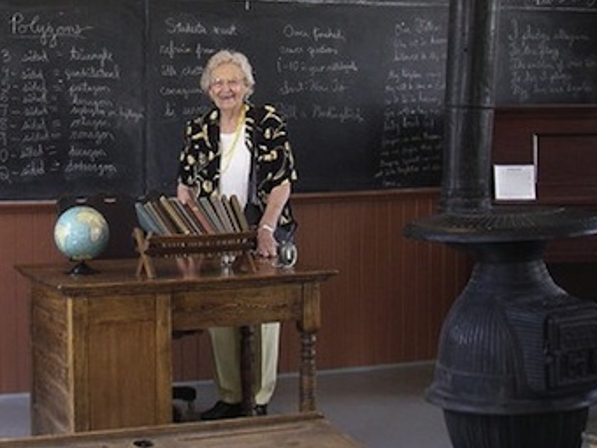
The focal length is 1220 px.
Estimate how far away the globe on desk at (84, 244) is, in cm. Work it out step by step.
Edge pixels: (81, 205), (81, 274)
Physical size ~ 28.2 cm
Size in pixels = 274 - 205 = 69 px
Distance = focal length * physical size / size in pixels = 1220 * 28.2 / 69 = 498.6 cm
